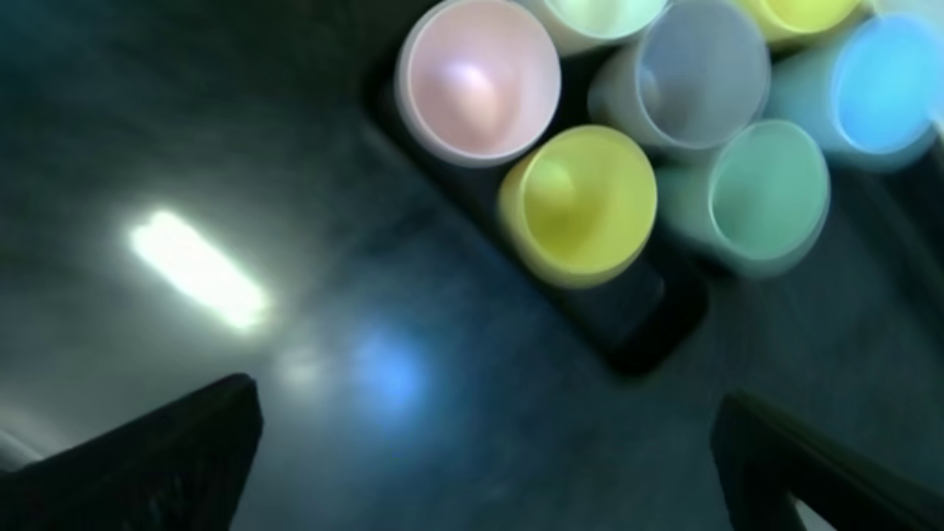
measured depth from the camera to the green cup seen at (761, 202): 0.291 metres
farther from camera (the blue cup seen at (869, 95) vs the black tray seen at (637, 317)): The black tray
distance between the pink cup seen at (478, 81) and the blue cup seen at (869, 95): 0.230 metres
